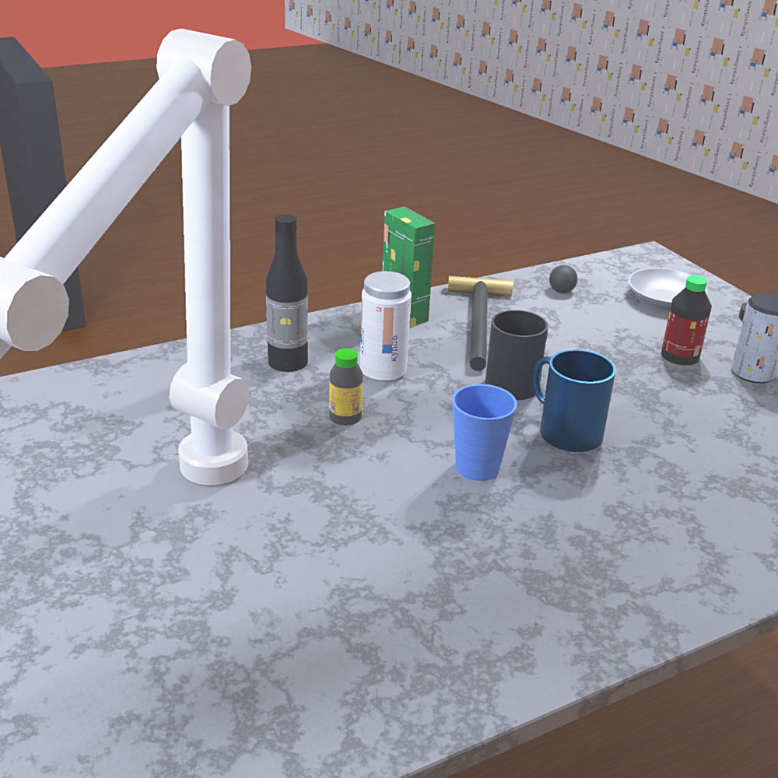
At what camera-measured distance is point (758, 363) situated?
150.3cm

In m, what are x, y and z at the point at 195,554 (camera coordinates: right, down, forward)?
(-0.221, 0.189, 1.152)

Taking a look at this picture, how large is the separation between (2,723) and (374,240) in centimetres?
275.2

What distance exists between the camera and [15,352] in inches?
110.48

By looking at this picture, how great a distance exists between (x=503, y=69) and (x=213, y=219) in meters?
4.122

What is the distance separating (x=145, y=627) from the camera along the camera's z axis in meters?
1.054

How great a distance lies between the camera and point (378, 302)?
1.414 m

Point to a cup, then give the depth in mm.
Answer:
(481, 433), 1241 mm

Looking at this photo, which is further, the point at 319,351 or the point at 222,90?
the point at 319,351

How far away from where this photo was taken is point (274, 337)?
4.831 feet

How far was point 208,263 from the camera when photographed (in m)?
1.126

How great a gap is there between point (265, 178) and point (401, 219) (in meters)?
2.577

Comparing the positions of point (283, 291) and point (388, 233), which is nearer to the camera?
point (283, 291)

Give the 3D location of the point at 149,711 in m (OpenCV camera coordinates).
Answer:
(-0.228, 0.307, 0.963)

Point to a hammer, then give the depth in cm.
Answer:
(479, 311), 163.1 cm

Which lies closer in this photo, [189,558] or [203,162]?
[203,162]

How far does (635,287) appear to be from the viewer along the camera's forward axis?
1756 mm

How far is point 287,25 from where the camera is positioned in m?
6.184

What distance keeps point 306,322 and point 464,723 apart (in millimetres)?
687
